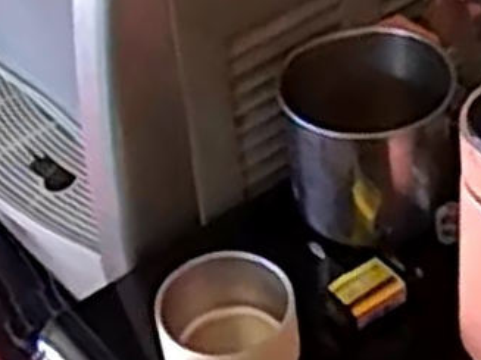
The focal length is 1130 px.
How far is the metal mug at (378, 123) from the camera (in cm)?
61.7
